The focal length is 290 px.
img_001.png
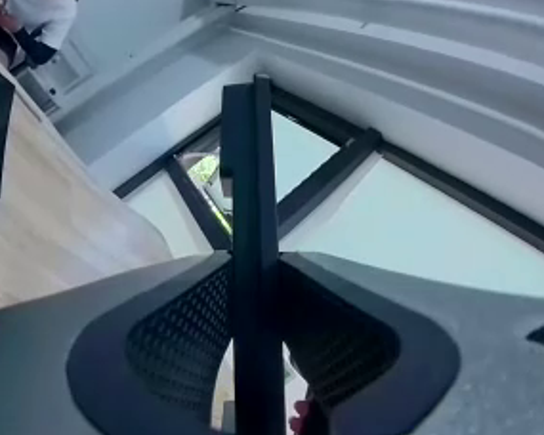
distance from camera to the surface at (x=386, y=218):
124 centimetres
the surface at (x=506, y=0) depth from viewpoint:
64 centimetres
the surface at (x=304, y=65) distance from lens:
141 centimetres
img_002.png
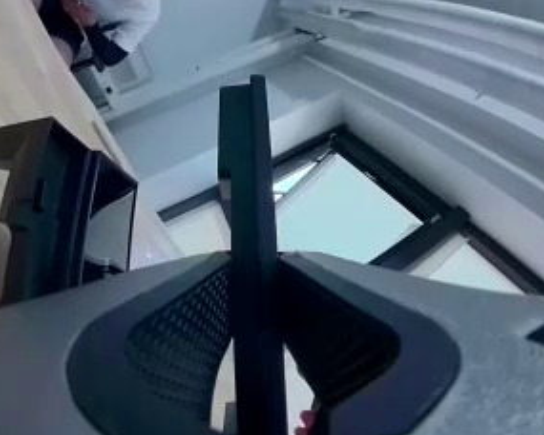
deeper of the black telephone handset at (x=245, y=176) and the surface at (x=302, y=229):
the surface at (x=302, y=229)
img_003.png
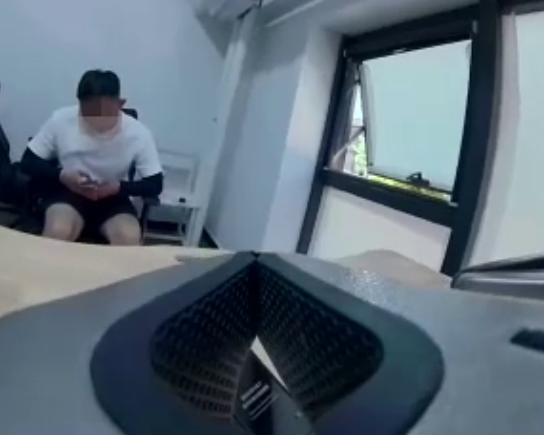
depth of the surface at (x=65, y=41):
163 centimetres
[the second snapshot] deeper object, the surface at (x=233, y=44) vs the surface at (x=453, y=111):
the surface at (x=233, y=44)
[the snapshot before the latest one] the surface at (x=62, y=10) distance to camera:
74 centimetres
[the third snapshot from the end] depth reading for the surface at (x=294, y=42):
159 centimetres
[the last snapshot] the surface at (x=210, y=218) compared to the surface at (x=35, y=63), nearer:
the surface at (x=35, y=63)
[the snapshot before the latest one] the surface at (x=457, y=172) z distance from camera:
114 centimetres
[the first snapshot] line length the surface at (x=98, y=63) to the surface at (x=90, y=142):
88 centimetres
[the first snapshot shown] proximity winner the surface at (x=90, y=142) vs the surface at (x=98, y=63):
the surface at (x=90, y=142)
